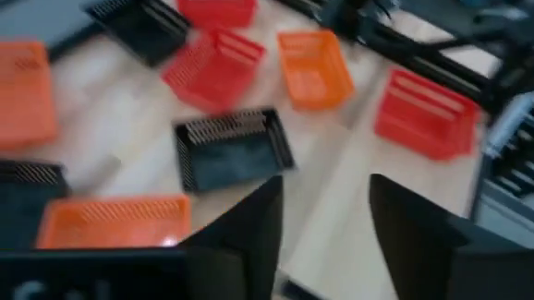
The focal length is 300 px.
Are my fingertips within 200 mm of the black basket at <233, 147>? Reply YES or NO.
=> NO
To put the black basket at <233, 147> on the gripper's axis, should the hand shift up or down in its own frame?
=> down
